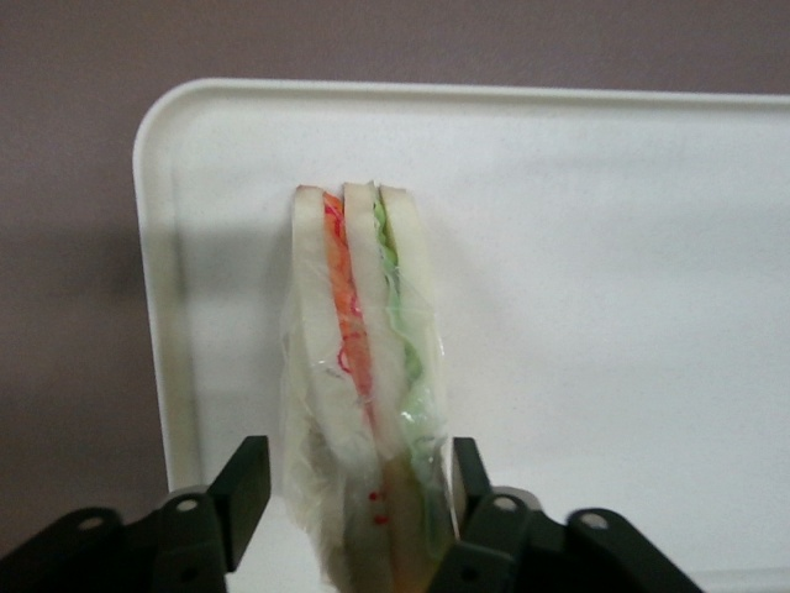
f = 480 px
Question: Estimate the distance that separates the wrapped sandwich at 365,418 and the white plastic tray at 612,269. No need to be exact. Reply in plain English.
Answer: Best guess: 15 cm.

